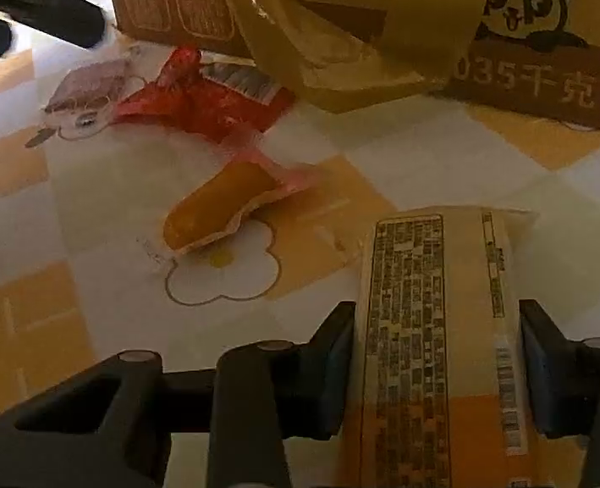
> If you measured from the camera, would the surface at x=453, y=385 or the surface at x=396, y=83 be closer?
surface at x=453, y=385
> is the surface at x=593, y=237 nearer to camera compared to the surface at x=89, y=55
Yes
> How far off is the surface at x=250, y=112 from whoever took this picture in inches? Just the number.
10.5
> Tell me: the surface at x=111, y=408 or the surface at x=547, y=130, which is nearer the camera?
surface at x=111, y=408
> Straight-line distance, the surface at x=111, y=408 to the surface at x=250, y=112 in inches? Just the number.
8.0
